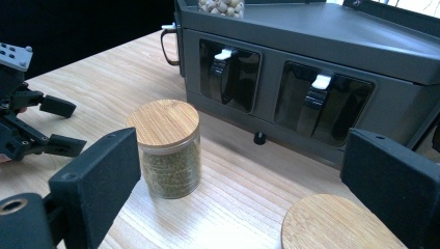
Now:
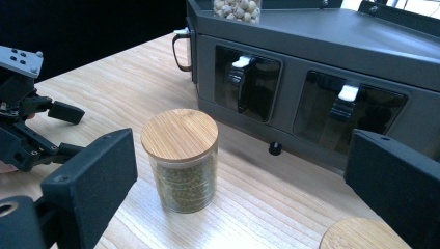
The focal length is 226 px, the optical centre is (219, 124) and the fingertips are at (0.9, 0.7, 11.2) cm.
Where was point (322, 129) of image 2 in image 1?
[298, 117]
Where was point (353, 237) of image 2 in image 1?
[315, 210]
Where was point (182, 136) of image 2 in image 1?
[165, 124]
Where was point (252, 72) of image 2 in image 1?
[236, 64]
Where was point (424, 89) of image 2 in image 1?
[390, 77]
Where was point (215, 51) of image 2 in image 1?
[199, 44]
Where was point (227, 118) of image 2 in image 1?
[214, 110]
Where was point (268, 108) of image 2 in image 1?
[250, 99]
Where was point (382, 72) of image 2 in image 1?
[353, 62]
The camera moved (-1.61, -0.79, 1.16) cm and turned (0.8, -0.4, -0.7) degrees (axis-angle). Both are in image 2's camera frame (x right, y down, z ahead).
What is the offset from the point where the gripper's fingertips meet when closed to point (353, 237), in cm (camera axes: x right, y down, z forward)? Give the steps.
Same point in image 1: (315, 210)
Lens distortion: small
Without the rotation = (315, 210) rotated by (-0.8, 0.4, 0.7) degrees = (316, 215)
Shift in x = 316 - 353 = -37 px
Pixels from centre = 316 - 219 = 97 px
Depth = (focal length * move right - pixels from centre * move ahead) / shift = (226 * (-1.61) - 97 * 1.16) / (-37) = (-363.86 - 112.52) / (-37) = -476.38 / (-37) = 12.9 cm
Right of the camera = (x - centre x) * depth / focal length = (353 - 219) * 12.9 / 226 = 7.6 cm
Down from the camera = (y - centre y) * depth / focal length = (237 - 124) * 12.9 / 226 = 6.5 cm
Offset = (right, down, depth) - fingertips = (7.6, 6.5, 12.9) - (0.9, 0.7, 11.2) = (6.7, 5.8, 1.7) cm
If I closed now, would that point be between the fingertips? no
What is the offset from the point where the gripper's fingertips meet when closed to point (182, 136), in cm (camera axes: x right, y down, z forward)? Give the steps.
Same point in image 1: (165, 124)
Lens distortion: small
Without the rotation = (165, 124) rotated by (-0.8, 0.4, 0.7) degrees = (167, 127)
Shift in x = 167 - 182 = -15 px
Pixels from centre = 167 - 219 = -52 px
Depth = (focal length * move right - pixels from centre * move ahead) / shift = (226 * (-1.61) - (-52) * 1.16) / (-15) = (-363.86 - (-60.32)) / (-15) = -303.54 / (-15) = 20.2 cm
Right of the camera = (x - centre x) * depth / focal length = (182 - 219) * 20.2 / 226 = -3.3 cm
Down from the camera = (y - centre y) * depth / focal length = (136 - 124) * 20.2 / 226 = 1.1 cm
Offset = (right, down, depth) - fingertips = (-3.3, 1.1, 20.2) - (0.9, 0.7, 11.2) = (-4.2, 0.4, 9.0) cm
If I closed now, would that point be between the fingertips? no
